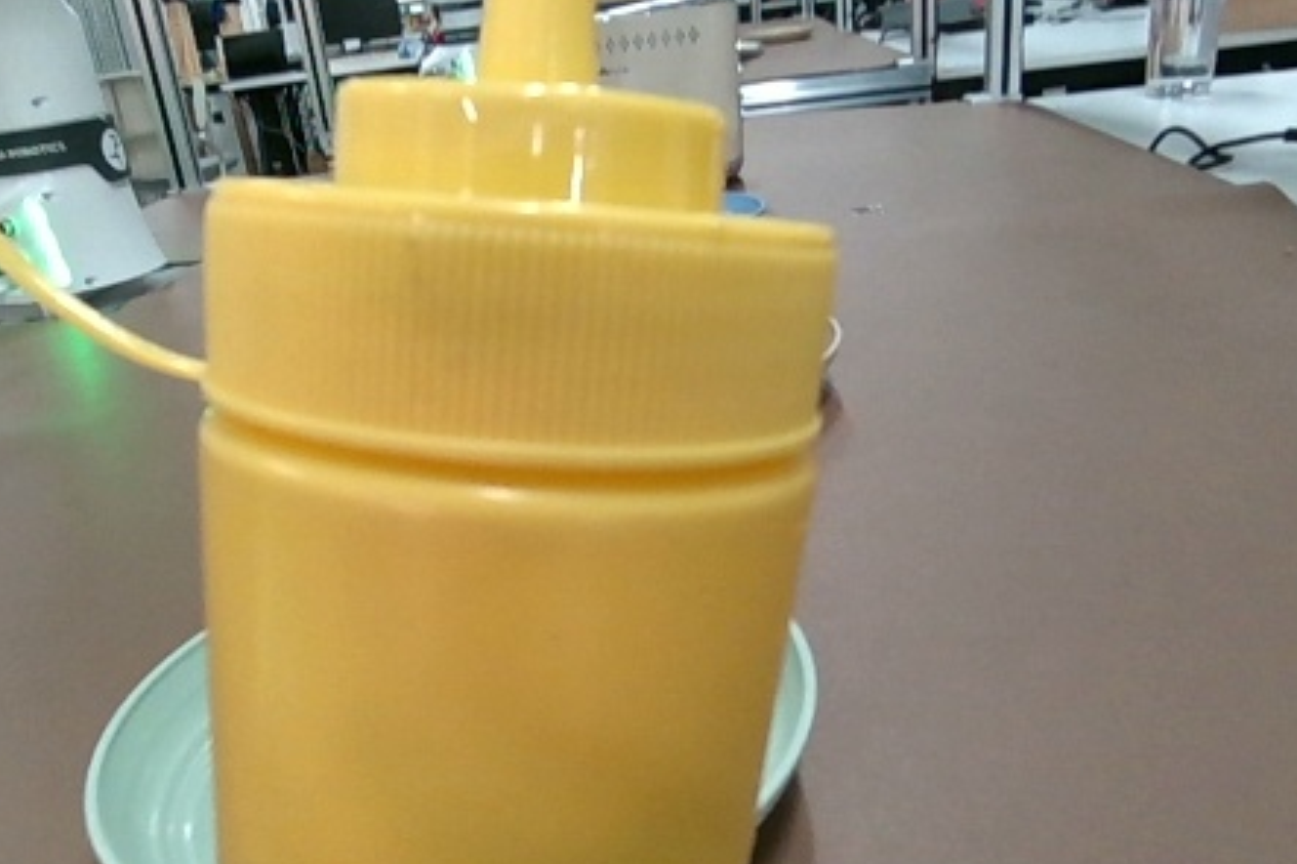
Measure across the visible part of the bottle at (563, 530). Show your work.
Physical span ≈ 5.5 cm
Endpoints: (203, 530), (806, 530)
Apparent span = 806 − 203 = 603 px
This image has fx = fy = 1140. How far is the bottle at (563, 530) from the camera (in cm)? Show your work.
Depth = focal length × physical span ÷ apparent span = 1140 × 5.5 ÷ 603 = 10.4 cm
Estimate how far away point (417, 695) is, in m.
0.10
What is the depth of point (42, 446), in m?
0.65
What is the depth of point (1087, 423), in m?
0.50
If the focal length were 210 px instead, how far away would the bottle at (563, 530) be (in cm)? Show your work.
Depth = focal length × physical span ÷ apparent span = 210 × 5.5 ÷ 603 = 1.9 cm
